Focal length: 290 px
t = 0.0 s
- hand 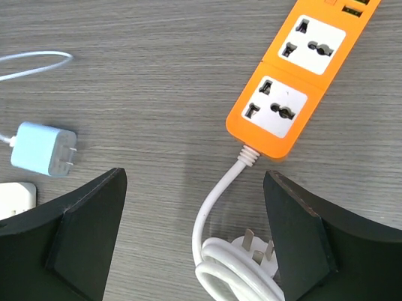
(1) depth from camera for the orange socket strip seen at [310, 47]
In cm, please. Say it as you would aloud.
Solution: Twenty centimetres
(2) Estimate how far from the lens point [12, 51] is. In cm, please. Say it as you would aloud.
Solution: Thirty centimetres
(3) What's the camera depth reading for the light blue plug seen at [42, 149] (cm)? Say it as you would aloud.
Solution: Twenty-five centimetres
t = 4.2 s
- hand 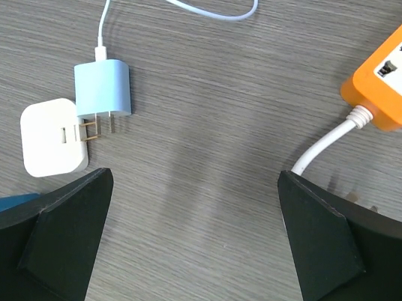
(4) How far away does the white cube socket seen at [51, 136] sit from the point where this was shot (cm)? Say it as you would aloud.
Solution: Twenty-five centimetres
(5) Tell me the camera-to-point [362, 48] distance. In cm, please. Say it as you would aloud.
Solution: Twenty-two centimetres
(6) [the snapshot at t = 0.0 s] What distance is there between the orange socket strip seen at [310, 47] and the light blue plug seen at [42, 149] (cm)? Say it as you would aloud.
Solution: Twenty-three centimetres
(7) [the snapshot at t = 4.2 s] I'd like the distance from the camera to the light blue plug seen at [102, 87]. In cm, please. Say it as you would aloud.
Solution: Twenty-three centimetres
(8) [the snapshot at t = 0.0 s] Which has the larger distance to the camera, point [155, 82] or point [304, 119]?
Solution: Point [155, 82]
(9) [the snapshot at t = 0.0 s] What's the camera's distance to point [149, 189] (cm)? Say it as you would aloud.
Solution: Twenty-five centimetres
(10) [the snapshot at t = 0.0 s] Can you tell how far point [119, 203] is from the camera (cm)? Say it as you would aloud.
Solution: Fourteen centimetres
